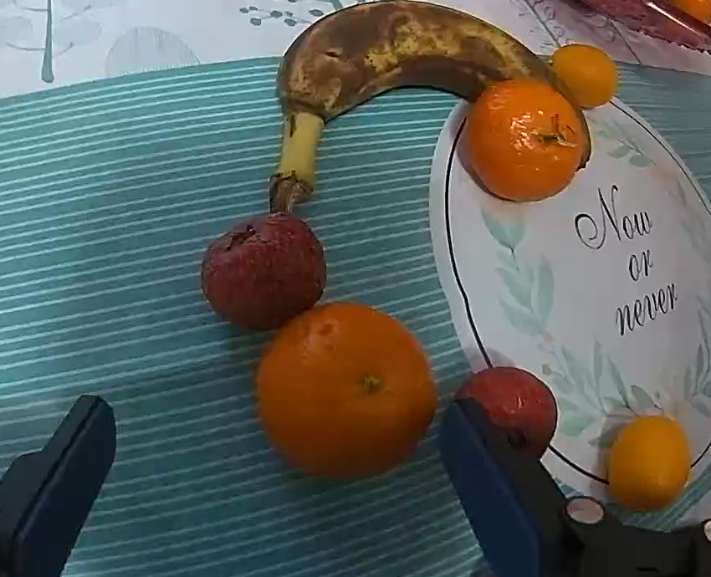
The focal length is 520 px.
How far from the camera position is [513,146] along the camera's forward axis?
0.165m

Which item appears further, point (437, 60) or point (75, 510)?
point (437, 60)

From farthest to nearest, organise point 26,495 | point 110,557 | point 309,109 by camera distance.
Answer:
1. point 309,109
2. point 110,557
3. point 26,495

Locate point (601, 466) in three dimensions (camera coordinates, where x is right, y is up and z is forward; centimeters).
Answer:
(9.5, -6.6, 17.1)

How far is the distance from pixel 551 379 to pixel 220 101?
0.511ft

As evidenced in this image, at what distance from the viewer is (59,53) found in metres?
0.159

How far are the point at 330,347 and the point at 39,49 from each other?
162mm

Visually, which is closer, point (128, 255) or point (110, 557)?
point (110, 557)

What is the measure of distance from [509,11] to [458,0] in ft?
0.112

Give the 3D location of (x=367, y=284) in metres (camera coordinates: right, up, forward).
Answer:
(0.004, 0.001, 0.165)

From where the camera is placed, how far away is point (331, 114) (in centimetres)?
16.9

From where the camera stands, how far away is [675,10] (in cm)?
19.0

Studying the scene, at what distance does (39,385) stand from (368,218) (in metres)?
0.117

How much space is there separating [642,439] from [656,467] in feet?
0.038

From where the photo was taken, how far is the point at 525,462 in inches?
3.55

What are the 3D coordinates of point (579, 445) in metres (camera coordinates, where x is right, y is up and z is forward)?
(0.084, -0.057, 0.170)

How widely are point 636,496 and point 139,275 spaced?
18.0 centimetres

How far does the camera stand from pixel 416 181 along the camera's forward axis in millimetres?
185

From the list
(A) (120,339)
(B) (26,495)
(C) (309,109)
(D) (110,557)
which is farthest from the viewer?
(C) (309,109)

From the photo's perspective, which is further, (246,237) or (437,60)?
(437,60)

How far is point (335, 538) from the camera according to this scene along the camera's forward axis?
0.446ft

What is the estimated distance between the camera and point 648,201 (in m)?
0.228

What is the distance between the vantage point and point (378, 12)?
0.171m
